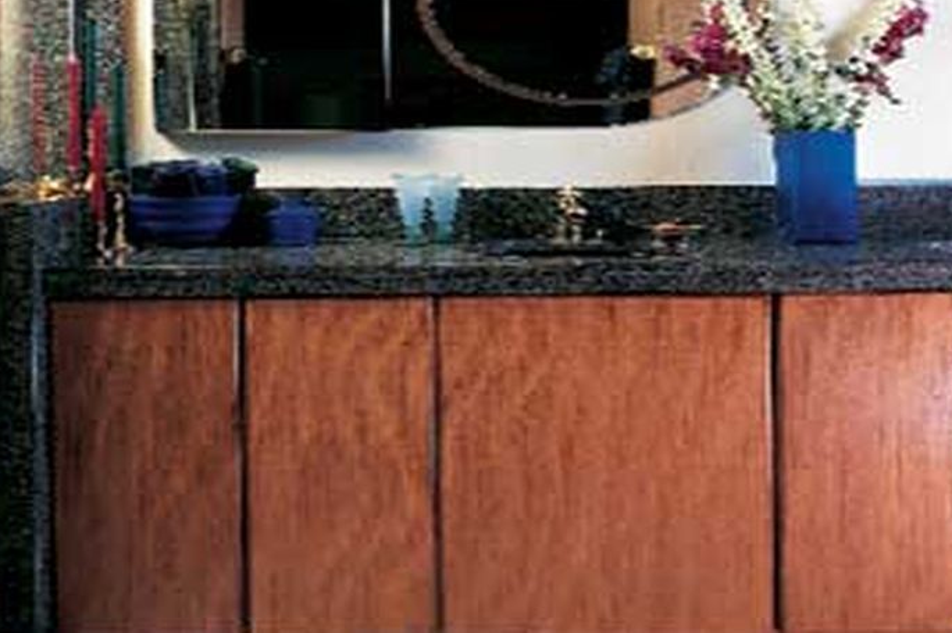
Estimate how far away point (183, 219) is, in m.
3.475
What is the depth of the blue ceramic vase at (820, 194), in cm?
347.5
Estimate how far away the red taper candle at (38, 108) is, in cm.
320.7
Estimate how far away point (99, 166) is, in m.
3.324
